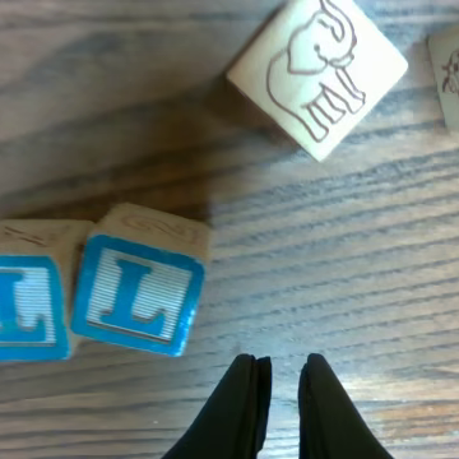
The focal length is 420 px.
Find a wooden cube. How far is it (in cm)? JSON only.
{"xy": [319, 68], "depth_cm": 9.2}
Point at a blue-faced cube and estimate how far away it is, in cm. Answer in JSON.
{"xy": [5, 276], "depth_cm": 10.1}
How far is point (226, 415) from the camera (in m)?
0.065
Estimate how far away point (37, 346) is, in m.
0.108
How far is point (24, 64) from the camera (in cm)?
11.7
